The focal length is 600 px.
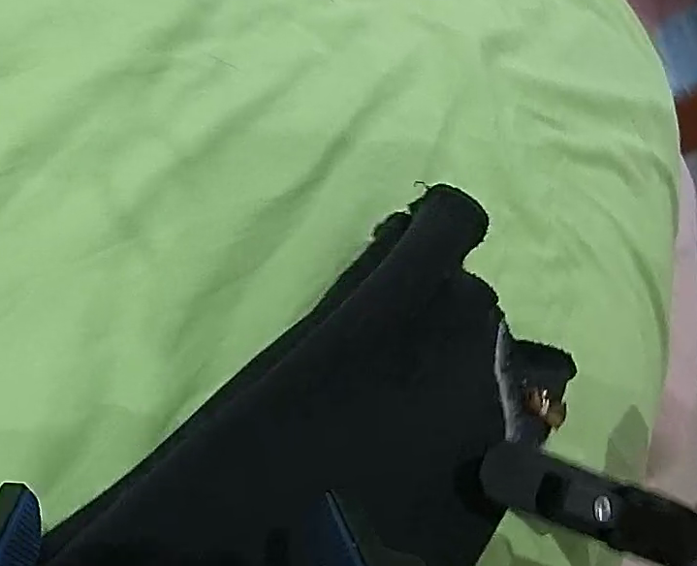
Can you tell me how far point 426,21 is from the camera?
319 millimetres

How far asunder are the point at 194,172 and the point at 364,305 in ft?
0.251

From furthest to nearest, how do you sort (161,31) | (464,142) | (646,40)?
(646,40), (464,142), (161,31)

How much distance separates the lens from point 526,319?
28.4 cm

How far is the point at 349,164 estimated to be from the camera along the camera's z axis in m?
0.250

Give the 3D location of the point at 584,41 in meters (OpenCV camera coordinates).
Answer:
(0.203, -0.195, 0.436)

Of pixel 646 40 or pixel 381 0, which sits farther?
pixel 646 40

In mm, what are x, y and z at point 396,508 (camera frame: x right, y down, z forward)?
(18, 72, 186)

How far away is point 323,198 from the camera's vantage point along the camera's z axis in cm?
23.7

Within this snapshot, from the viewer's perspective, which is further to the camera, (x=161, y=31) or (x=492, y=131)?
(x=492, y=131)

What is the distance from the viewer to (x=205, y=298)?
189 mm

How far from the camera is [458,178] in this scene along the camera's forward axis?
0.286 m

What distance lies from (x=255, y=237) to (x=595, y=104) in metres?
0.313

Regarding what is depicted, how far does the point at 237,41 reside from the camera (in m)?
0.238

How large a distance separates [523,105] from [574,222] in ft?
0.244

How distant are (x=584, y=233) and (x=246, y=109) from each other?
0.214m

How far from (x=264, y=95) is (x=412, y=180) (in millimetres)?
76

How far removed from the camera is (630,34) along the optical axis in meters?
0.519

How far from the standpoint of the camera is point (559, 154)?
34.8 cm

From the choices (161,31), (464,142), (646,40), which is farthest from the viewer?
(646,40)

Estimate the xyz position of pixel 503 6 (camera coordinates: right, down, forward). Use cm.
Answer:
(11.9, -19.0, 37.9)

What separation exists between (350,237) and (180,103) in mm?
83
